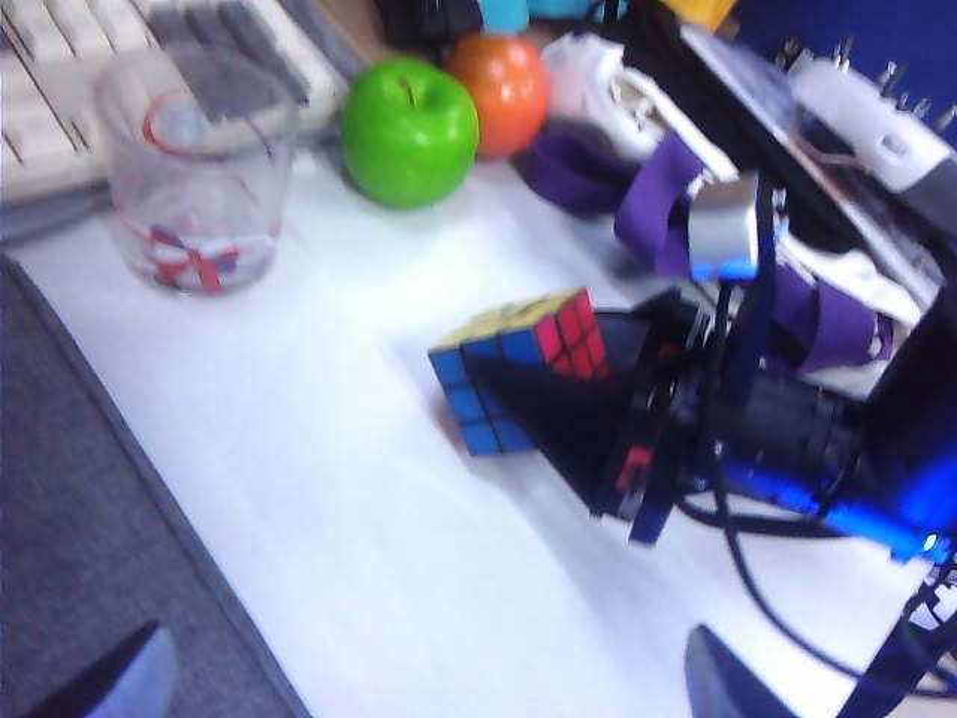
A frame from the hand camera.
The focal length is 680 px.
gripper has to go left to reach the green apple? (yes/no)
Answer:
yes
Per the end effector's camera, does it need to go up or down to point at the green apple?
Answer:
up
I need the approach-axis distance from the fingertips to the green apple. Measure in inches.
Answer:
12.4 inches
